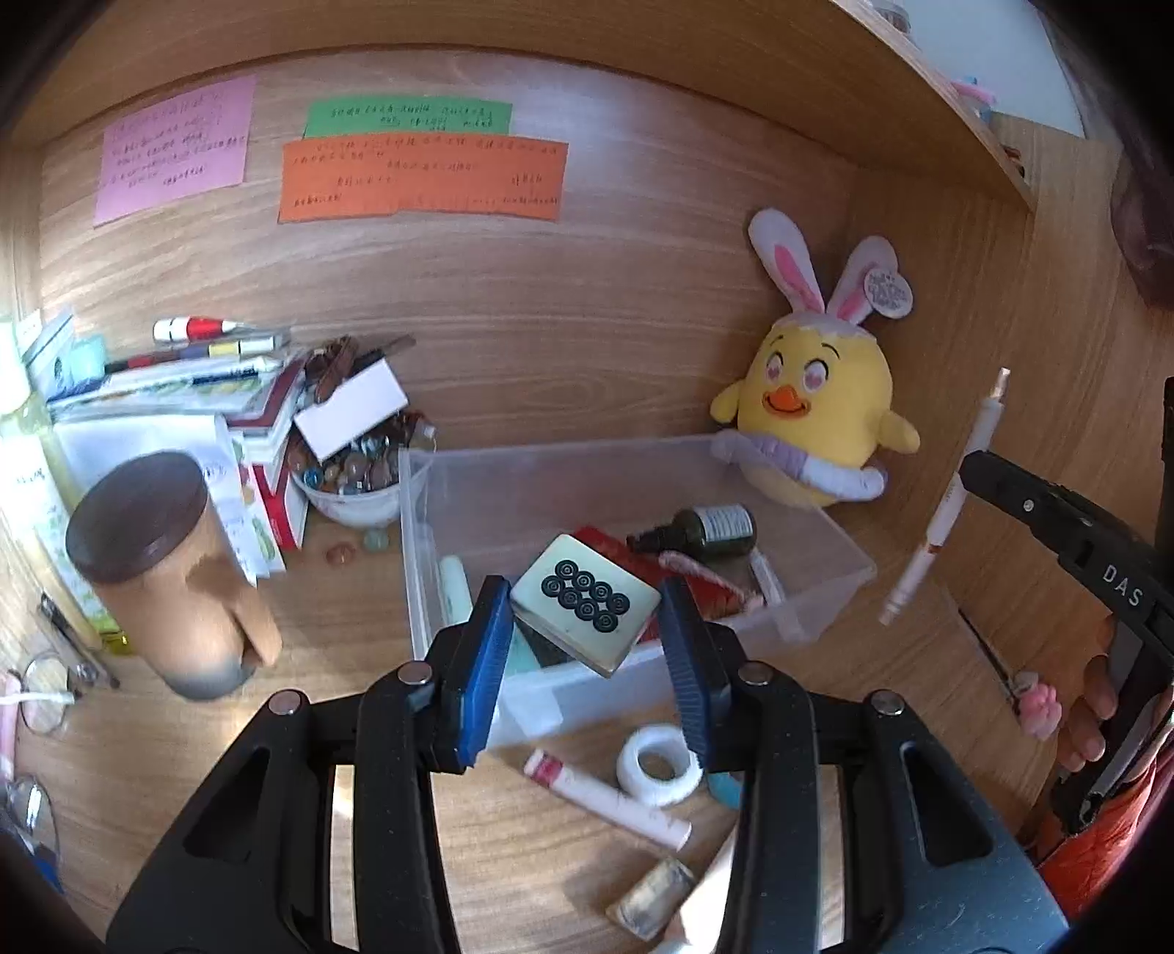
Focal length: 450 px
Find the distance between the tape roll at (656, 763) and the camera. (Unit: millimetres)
195 mm
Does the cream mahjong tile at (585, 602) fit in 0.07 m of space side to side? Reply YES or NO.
YES
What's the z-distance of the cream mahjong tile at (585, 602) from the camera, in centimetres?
11.6 cm
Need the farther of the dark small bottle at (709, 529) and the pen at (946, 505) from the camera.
the dark small bottle
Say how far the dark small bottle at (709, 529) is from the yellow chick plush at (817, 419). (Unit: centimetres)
14.1 cm
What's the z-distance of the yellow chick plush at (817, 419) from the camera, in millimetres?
334 mm
